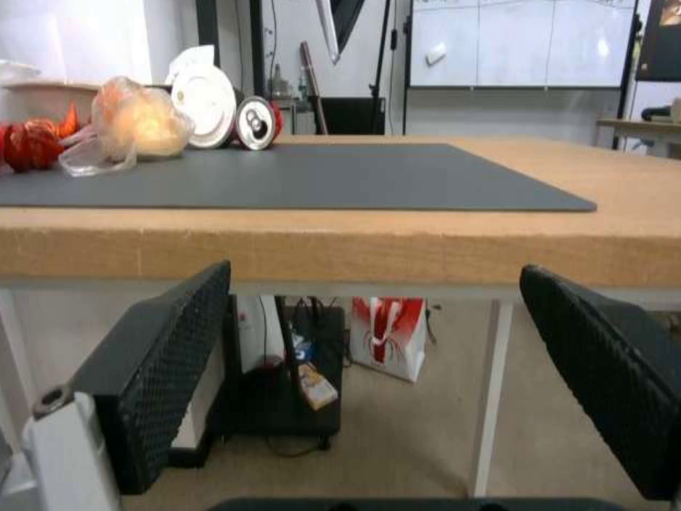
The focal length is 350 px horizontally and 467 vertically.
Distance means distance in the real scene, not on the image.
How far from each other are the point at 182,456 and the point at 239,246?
3.495 ft

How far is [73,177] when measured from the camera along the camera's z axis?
296 millimetres

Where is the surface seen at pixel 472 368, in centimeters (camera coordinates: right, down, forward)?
(55.1, 35.4, 146.1)

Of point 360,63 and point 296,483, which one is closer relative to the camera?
point 296,483

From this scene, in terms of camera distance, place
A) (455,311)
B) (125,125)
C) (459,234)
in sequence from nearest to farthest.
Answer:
(459,234) < (125,125) < (455,311)

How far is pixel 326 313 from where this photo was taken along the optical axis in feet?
5.424

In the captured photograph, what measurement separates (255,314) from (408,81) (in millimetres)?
1819

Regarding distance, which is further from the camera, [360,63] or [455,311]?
[360,63]

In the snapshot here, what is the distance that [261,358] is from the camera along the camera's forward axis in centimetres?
121.3

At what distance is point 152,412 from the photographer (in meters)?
0.069

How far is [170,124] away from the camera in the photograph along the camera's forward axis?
0.380m

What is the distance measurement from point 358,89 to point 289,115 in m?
1.057

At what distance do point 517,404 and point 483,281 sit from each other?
4.265 feet

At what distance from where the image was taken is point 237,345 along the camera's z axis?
1105 mm

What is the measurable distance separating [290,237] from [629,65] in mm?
3101

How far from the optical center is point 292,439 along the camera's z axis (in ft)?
3.756

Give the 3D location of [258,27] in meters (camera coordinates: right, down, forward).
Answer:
(-0.310, -0.645, 1.331)

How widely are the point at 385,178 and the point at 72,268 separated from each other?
198mm

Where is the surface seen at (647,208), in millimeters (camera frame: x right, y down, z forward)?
(177, -20, 199)

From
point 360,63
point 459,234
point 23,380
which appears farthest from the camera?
point 360,63

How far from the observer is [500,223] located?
0.171 meters

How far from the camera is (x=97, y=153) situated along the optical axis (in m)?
0.329
